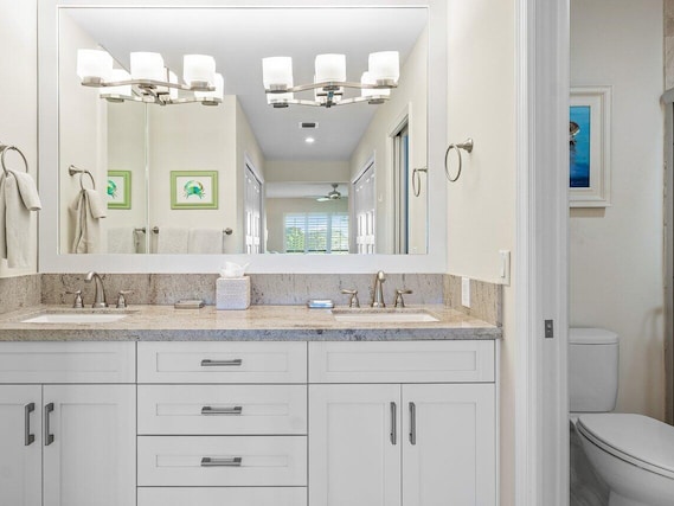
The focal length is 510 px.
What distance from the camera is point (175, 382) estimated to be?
5.57ft

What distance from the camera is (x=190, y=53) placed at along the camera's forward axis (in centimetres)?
232

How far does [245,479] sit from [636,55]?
2524 millimetres

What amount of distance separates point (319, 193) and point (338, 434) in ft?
3.65

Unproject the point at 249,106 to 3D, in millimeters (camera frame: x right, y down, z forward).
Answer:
(-403, -674, 2344)

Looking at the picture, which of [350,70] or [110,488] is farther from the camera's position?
[350,70]

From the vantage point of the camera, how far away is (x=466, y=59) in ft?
6.84

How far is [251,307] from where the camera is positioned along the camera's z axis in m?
2.27

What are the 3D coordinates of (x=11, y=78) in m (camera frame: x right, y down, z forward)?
(-1.34, -0.72, 2.08)

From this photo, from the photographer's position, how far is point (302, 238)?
238 centimetres

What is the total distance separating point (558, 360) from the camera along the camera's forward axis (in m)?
1.57

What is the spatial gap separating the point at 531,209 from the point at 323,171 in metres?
1.08

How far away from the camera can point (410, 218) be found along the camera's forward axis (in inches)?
94.1

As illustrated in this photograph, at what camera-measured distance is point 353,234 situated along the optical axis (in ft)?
7.80

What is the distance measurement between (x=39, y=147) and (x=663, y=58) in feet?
9.59

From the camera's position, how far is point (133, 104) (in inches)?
91.2

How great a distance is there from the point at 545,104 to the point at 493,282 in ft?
1.97

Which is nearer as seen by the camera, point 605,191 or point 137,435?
point 137,435

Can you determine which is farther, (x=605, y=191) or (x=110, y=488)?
(x=605, y=191)

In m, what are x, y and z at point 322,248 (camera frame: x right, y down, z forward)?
(-0.07, -0.02, 2.38)

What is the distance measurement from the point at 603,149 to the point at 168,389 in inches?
84.8
